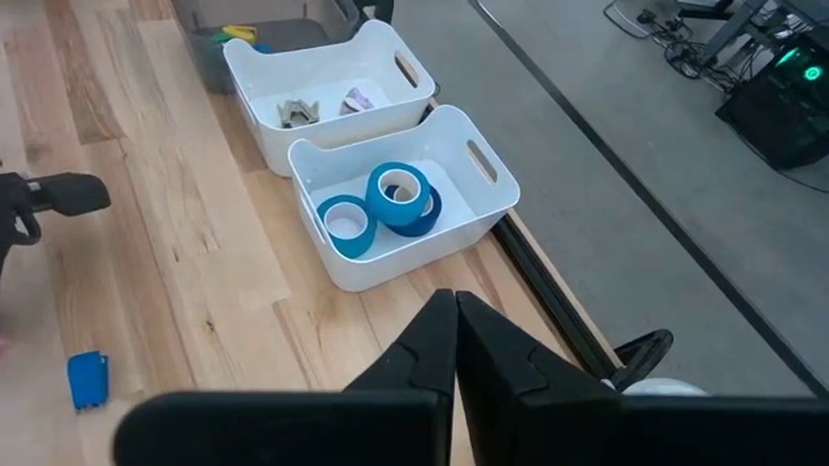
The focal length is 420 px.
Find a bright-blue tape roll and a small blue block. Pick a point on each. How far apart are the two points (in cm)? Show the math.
Bright-blue tape roll: at (398, 209), depth ≈ 40.2 cm
Small blue block: at (87, 366), depth ≈ 30.7 cm
Offset in the image plane ≈ 25.5 cm
Depth offset = 40.2 − 30.7 = 9.5 cm
Total distance = √(offset in the image plane² + depth offset²) = √(25.5² + 9.5²) = 27.2 cm
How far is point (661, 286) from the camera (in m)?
1.570
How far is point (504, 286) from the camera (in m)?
0.446
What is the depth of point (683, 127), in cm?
216.4
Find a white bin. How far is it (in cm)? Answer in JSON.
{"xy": [444, 148], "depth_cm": 47.9}
